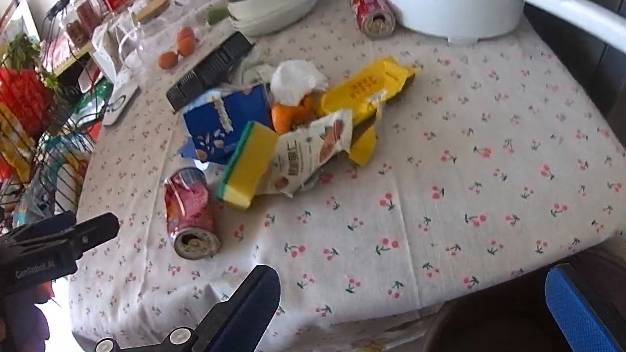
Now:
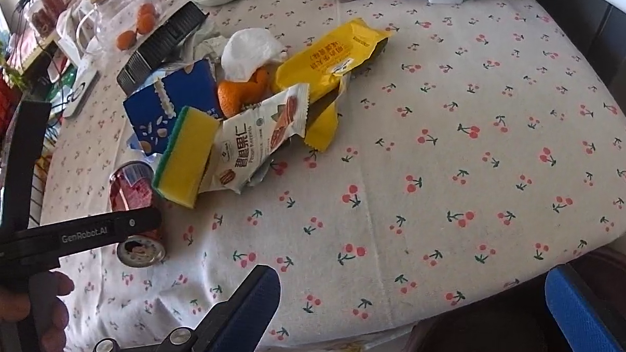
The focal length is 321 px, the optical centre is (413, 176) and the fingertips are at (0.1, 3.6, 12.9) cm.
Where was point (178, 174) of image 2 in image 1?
[243, 178]
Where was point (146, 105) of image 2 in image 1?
[205, 119]
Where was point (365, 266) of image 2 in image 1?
[399, 255]
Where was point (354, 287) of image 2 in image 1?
[390, 271]
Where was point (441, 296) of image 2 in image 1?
[460, 280]
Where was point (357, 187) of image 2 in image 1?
[392, 194]
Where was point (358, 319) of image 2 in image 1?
[391, 298]
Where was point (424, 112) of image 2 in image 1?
[446, 136]
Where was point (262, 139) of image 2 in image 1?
[311, 153]
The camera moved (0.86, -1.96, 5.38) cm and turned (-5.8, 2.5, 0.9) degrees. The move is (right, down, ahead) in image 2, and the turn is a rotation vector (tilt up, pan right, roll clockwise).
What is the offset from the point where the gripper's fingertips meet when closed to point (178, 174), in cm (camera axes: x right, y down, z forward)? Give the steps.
Match in image 1: (243, 178)
Lens distortion: too large to triangulate
Estimated depth ≈ 16.3 cm
Right of the camera ≈ -15.0 cm
Down from the camera ≈ -0.1 cm
From the fingertips = (right, down, depth) - fingertips = (-15.0, -0.1, 16.3) - (0.1, 3.6, 12.9) = (-15.1, -3.7, 3.4) cm
Between the fingers? no
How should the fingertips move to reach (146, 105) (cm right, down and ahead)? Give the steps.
Match in image 1: (205, 119)
Lens distortion: too large to triangulate
Estimated depth ≈ 19.9 cm
Right of the camera ≈ -23.1 cm
Down from the camera ≈ -6.1 cm
From the fingertips = (right, down, depth) - fingertips = (-23.1, -6.1, 19.9) - (0.1, 3.6, 12.9) = (-23.2, -9.7, 7.0) cm
Between the fingers? no
